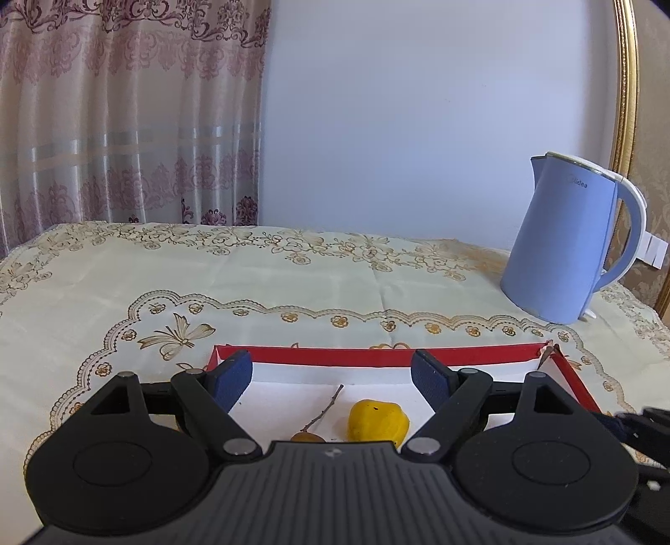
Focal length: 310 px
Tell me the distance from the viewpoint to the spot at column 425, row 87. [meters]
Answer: Roughly 0.879m.
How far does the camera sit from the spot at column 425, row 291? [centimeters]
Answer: It's about 40.9cm away.
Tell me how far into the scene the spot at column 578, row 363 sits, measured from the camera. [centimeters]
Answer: Roughly 28.9cm.
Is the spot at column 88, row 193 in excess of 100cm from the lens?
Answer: Nope
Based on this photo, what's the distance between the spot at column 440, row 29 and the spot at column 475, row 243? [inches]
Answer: They're about 30.4in apart.
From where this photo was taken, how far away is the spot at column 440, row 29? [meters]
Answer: It's 0.753m away.
